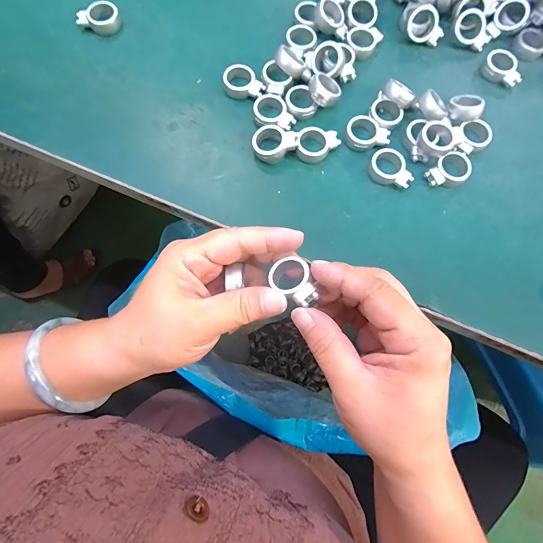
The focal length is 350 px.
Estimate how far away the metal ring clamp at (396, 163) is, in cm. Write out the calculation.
Edge pixels: (368, 173), (411, 173)
Physical size ≈ 3.2 cm
Size in pixels = 411 - 368 = 43 px
Depth = focal length * physical size / size in pixels = 350 * 3.2 / 43 = 26.0 cm
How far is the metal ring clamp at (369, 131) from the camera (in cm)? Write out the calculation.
Edge pixels: (345, 133), (389, 133)
Physical size ≈ 3.4 cm
Size in pixels = 389 - 345 = 44 px
Depth = focal length * physical size / size in pixels = 350 * 3.4 / 44 = 27.0 cm
